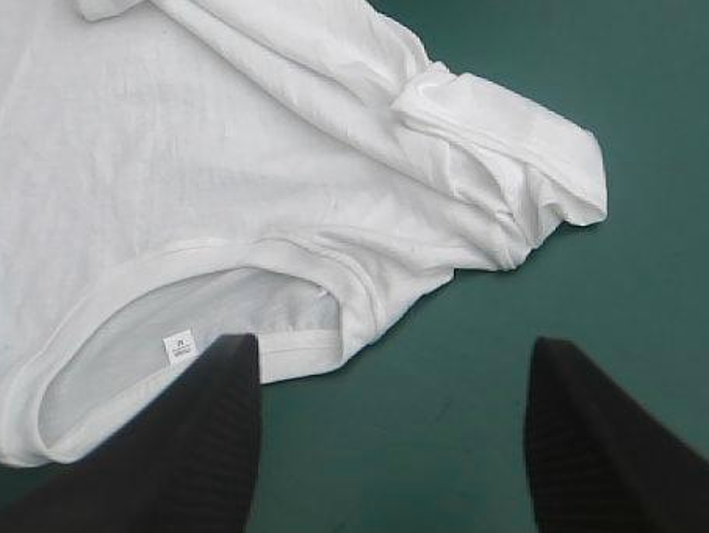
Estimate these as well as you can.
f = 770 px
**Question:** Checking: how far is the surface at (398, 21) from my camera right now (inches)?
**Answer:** 19.7 inches

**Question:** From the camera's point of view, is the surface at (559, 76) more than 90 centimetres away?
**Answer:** No

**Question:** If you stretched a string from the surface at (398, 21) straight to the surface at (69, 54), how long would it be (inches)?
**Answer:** 8.5 inches

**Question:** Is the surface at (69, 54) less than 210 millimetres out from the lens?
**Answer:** No

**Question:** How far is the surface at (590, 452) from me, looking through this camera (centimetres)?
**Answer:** 9.2 centimetres

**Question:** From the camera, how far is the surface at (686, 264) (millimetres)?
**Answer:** 440 millimetres

